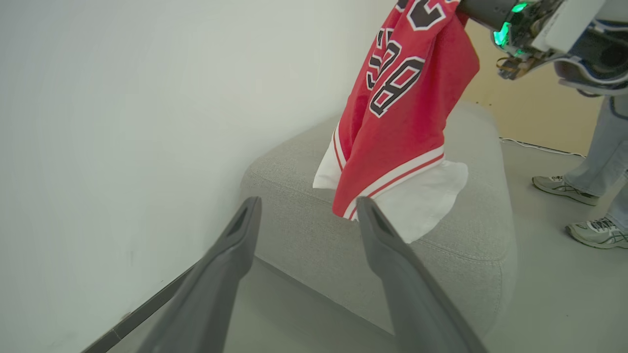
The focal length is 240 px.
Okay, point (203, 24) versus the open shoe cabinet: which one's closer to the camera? open shoe cabinet not visible
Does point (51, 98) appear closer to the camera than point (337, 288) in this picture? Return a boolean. true
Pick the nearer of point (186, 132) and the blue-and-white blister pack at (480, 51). blue-and-white blister pack not found
